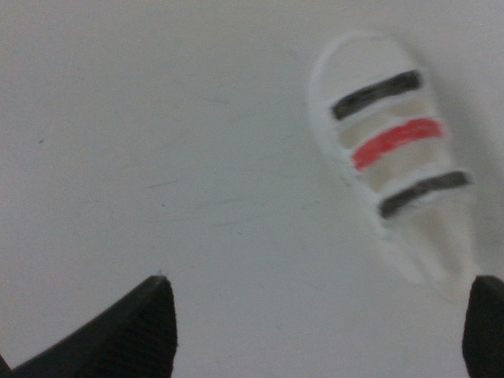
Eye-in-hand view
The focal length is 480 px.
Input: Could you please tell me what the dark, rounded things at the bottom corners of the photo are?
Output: Probably the gripper's fingers
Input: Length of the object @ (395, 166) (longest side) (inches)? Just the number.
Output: 4.9
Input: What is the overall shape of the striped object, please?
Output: Elongated with a rounded end
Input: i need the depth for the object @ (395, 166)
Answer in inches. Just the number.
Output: 7.7
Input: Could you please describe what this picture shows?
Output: A white elongated object with two black stripes and one red stripe lies on a pale, scuffed surface, with dark gripper fingers at the bottom corners.
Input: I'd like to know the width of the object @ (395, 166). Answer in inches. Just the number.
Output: 1.8
